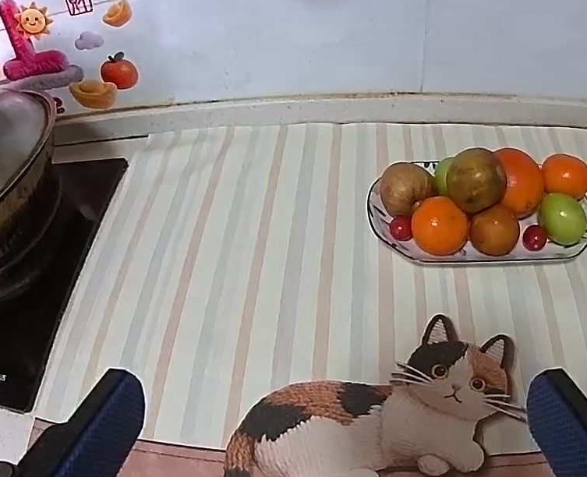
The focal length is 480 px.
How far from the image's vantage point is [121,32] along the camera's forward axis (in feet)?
1.982

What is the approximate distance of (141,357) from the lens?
0.475 meters

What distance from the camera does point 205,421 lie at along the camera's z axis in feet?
1.387

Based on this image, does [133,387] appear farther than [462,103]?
No

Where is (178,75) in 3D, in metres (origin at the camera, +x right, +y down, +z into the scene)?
(-0.171, -0.236, 0.659)

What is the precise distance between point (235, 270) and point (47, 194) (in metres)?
0.266

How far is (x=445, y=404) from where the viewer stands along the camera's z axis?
402 mm

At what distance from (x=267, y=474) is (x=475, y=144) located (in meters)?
0.505

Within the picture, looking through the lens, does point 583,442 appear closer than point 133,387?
Yes

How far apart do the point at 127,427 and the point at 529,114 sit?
69.8 centimetres

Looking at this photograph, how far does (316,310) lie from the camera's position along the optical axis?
0.489 meters

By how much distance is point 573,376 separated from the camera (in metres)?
0.397

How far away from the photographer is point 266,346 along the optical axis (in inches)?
18.44

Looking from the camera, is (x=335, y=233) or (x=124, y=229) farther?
(x=124, y=229)

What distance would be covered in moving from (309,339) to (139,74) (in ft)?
1.531

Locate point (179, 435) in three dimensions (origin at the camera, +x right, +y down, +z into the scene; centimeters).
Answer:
(-11.0, 18.4, 41.5)

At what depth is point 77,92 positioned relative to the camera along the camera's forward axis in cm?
68.9
